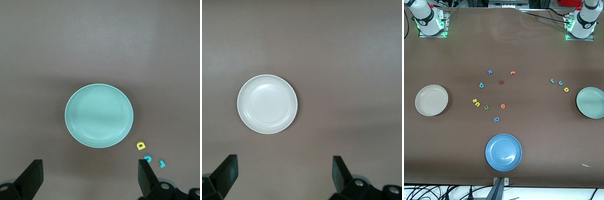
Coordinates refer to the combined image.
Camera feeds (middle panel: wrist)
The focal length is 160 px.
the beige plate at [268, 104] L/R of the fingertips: left
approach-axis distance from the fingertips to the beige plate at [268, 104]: 39.0 cm
